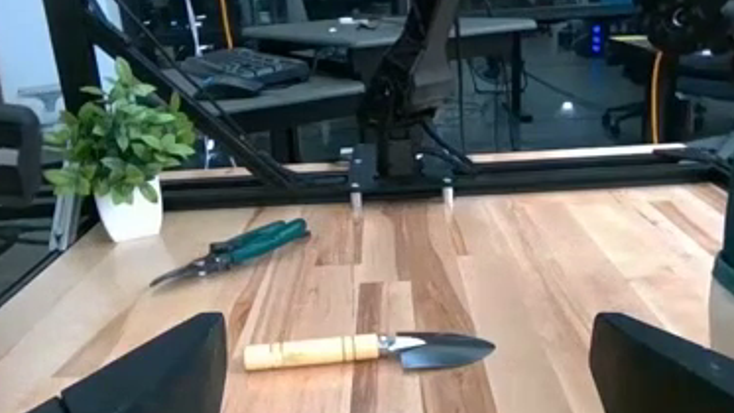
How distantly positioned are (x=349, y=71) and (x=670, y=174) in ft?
2.20

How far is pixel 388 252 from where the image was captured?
613 mm

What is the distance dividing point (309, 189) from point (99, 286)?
27.5cm

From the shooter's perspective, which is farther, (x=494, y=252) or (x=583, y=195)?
(x=583, y=195)

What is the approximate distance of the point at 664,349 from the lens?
0.09 meters

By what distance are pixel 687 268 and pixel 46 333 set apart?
1.746ft

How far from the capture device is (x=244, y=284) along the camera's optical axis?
56.6cm

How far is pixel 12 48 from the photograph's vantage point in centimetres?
315.2

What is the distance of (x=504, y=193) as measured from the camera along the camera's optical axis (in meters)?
0.76

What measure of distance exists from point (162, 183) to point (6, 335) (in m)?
0.33

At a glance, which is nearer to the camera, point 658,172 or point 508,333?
point 508,333

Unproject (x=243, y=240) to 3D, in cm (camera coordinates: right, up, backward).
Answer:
(-12.1, -3.4, -62.2)

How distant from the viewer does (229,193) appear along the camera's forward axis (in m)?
0.77

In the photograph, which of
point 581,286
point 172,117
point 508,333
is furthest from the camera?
point 172,117

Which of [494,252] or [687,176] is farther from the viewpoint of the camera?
[687,176]

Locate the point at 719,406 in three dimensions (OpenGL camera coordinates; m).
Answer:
(0.042, -0.024, -0.074)

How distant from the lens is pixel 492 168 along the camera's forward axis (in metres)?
0.81

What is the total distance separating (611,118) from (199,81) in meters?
3.22

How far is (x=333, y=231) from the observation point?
0.67 m

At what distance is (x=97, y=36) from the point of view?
2.319 ft

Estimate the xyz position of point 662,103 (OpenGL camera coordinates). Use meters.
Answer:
(1.186, 0.414, -2.578)

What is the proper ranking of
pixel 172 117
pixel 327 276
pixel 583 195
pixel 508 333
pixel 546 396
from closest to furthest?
1. pixel 546 396
2. pixel 508 333
3. pixel 327 276
4. pixel 172 117
5. pixel 583 195

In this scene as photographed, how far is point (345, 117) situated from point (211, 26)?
115.71 inches
